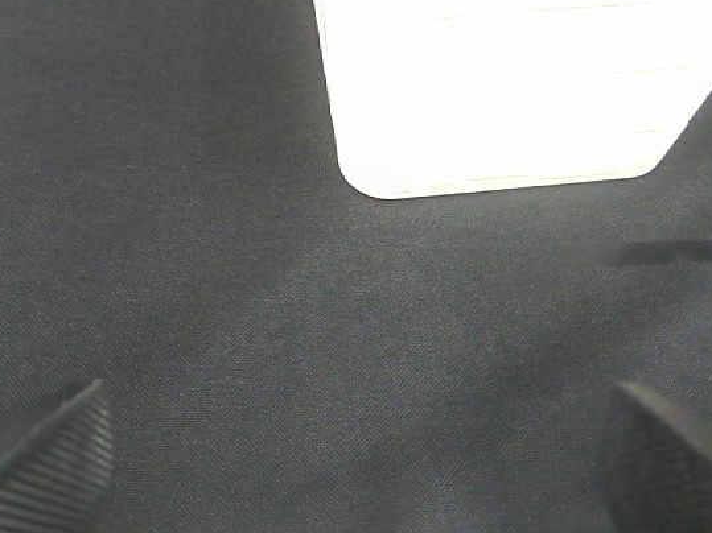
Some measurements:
**Would you say the surface at (x=583, y=20) lies more than 600 mm from where the camera is? Write 1 for yes and 0 for no.**
0

**distance from camera to the surface at (x=101, y=359) (millimeters)?**
354

**Guess how far the surface at (x=379, y=405) is from the lens. Give it in millimeters.**
342

**Report the depth value at the surface at (x=293, y=517). Give it in millimeters.**
312

**Tell me the distance from the camera to the surface at (x=196, y=388). Give it in millimeters.**
346

